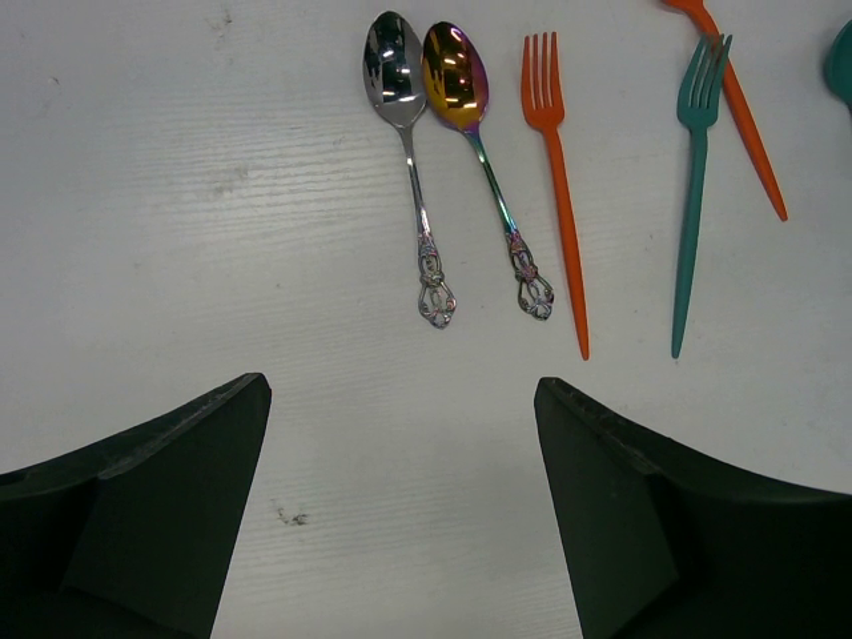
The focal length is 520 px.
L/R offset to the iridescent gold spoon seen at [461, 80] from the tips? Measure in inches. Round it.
right 1

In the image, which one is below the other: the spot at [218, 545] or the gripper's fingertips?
the spot at [218, 545]

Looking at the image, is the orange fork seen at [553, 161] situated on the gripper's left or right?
right

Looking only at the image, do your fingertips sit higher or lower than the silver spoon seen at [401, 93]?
lower

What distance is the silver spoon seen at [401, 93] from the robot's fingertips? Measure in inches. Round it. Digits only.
7

